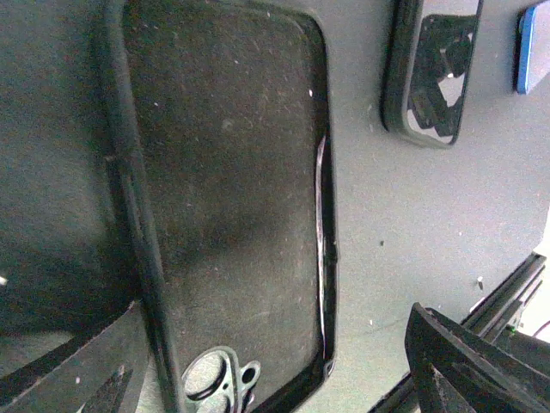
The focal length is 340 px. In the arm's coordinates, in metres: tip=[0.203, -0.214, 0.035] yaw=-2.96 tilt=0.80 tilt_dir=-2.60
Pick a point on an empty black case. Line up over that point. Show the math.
Empty black case: pixel (233, 172)
Going straight down, the gripper lands at: (222, 295)
Offset right in the picture ≈ 0.005 m
Offset up in the picture ≈ 0.041 m
Picture right, in the arm's axes = (cos(yaw), sin(yaw)) = (cos(-2.96), sin(-2.96)) = (-0.984, -0.181)
Picture up, in the arm's axes = (-sin(yaw), cos(yaw)) = (0.181, -0.984)
Move = offset right · picture right + offset up · picture up = 0.005 · (-0.984, -0.181) + 0.041 · (0.181, -0.984) = (0.003, -0.041) m
New position = tip + move = (0.203, -0.214) + (0.003, -0.041) = (0.206, -0.255) m
Distance to move = √(0.003² + (-0.041)²) = 0.041 m
Already lined up (within 0.02 m)? 0.041 ≥ 0.02, so no
